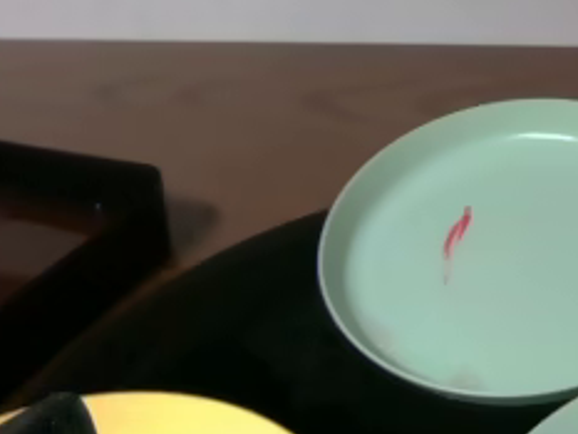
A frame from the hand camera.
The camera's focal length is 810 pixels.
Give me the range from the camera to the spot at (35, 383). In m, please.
0.389
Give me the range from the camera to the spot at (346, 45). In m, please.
0.676
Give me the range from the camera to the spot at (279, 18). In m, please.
0.695
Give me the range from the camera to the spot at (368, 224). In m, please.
0.399
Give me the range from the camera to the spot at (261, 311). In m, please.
0.395
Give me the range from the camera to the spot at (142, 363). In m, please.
0.385
